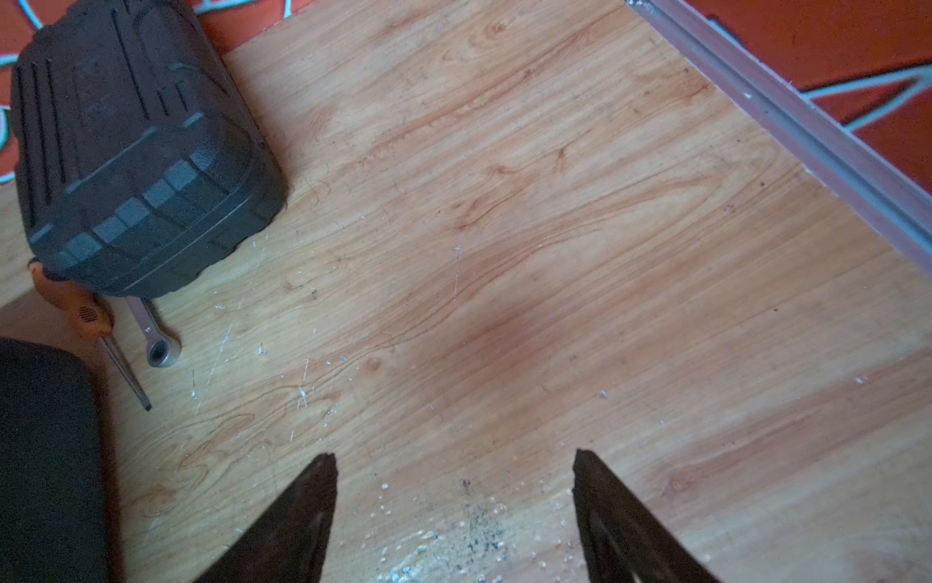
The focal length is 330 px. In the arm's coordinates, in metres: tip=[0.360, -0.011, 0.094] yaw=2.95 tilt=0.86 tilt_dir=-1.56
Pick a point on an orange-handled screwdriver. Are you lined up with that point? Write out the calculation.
Orange-handled screwdriver: pixel (95, 320)
Spot straight below the gripper: (492, 451)
Gap right in the picture ≈ -0.281 m
Gap up in the picture ≈ 0.073 m
Picture right, in the arm's axes = (cos(yaw), sin(yaw)) = (cos(2.95), sin(2.95)) = (-0.982, 0.190)
Picture up, in the arm's axes = (-sin(yaw), cos(yaw)) = (-0.190, -0.982)
Move = gap right × picture right + gap up × picture up = -0.281 × (-0.982, 0.190) + 0.073 × (-0.190, -0.982) = (0.262, -0.125) m
Target = tip + move = (0.360, -0.011) + (0.262, -0.125) = (0.622, -0.136) m
Length of the move = √(0.262² + (-0.125)²) = 0.290 m
Lined up (within 0.02 m)? 0.290 ≥ 0.02, so no
